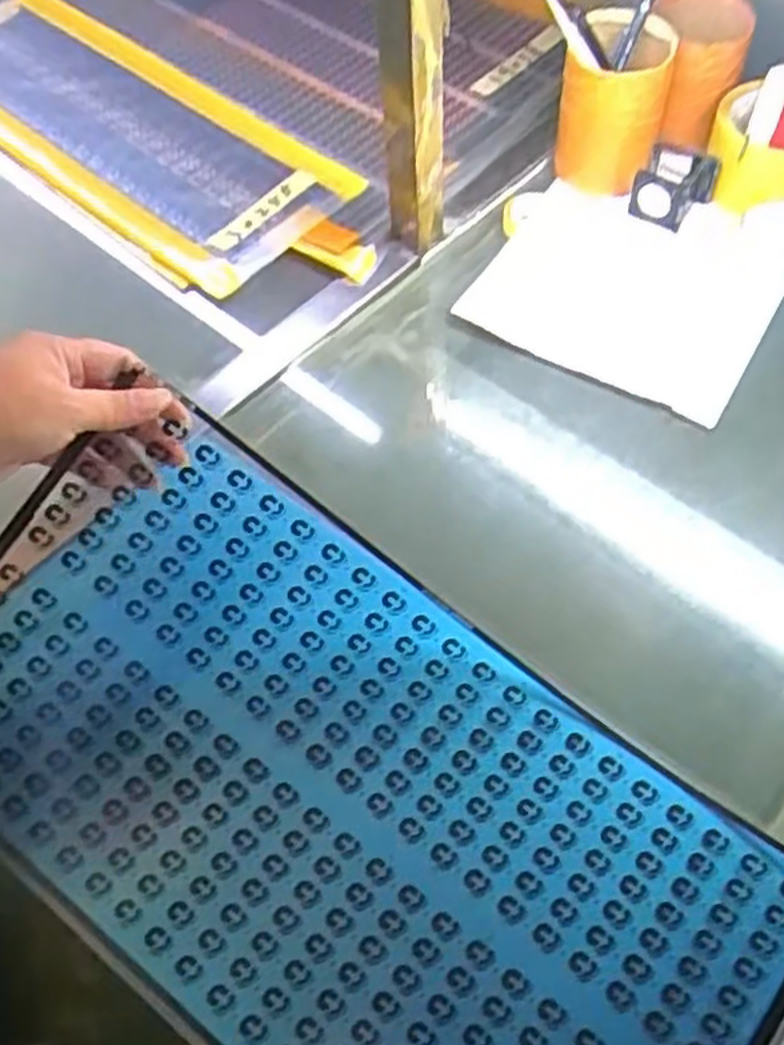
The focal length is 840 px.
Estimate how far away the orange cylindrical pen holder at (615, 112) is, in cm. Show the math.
Edges: (628, 9), (597, 196)
Real size ≈ 15.3 cm
Size in pixels = sqrt((628 - 597)^2 + (196 - 9)^2) = 190 px
Depth = focal length * real size / size in pixels = 840 * 15.3 / 190 = 67.6 cm
